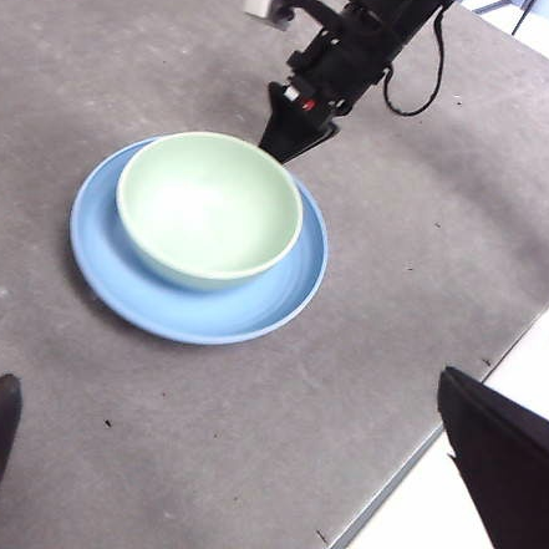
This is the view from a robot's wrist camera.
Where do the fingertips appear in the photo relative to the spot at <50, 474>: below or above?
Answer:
above
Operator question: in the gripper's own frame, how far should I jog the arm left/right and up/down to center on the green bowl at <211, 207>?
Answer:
left 1.9 cm, down 6.5 cm
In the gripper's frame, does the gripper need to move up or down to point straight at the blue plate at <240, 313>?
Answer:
down
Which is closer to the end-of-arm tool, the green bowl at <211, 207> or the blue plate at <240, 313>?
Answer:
blue plate
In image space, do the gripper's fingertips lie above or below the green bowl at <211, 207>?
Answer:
below
